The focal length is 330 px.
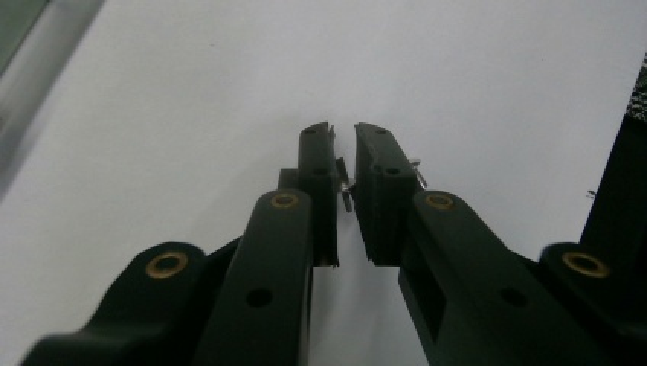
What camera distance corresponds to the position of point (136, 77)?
0.12 meters

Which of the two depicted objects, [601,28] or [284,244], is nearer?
[284,244]

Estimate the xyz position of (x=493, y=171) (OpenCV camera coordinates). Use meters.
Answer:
(0.064, -0.004, 0.125)

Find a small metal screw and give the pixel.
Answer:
[345,191]

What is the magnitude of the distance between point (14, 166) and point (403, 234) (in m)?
0.13

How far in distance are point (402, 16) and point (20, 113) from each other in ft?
0.47

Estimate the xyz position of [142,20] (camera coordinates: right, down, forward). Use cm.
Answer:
(-6.6, -6.0, 12.0)

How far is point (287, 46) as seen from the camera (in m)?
0.12

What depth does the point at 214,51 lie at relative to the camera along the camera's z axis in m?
0.12

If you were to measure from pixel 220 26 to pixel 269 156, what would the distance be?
0.171ft

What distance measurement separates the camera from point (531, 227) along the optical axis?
12.4cm

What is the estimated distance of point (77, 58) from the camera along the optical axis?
0.385ft

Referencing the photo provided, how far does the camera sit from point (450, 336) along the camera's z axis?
0.06m

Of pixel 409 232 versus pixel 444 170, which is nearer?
pixel 409 232

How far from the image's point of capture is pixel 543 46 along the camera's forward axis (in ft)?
0.43

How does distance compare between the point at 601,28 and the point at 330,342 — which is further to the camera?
the point at 601,28

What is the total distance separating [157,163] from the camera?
4.54 inches

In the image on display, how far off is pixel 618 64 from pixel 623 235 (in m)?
0.07
